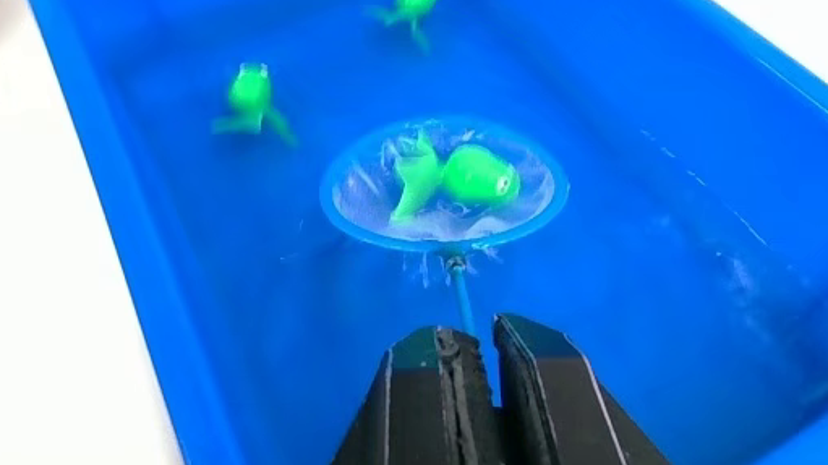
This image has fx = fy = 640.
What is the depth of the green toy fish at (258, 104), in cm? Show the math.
Physical size ≈ 2.8 cm
Endpoints: (254, 132), (265, 66)
Size in the image = √((265 - 254)² + (132 - 66)²) = 67 px
Distance = focal length × physical size / size in the image = 640 × 2.8 / 67 = 26.7 cm
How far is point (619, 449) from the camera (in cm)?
6.4
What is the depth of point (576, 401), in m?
0.068
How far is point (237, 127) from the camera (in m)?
0.258
